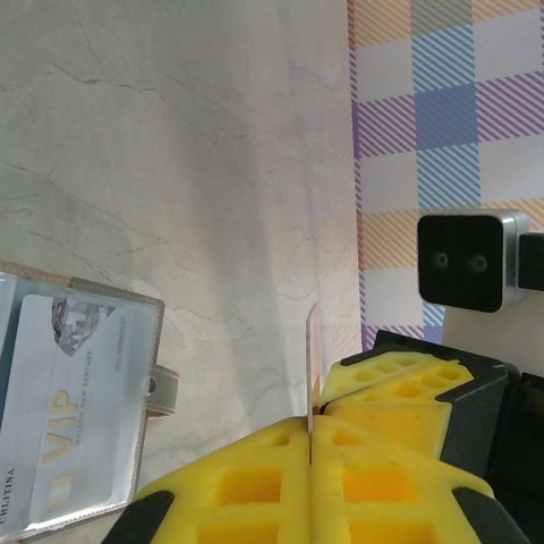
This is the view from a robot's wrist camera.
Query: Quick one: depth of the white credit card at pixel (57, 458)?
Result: 17.4 cm
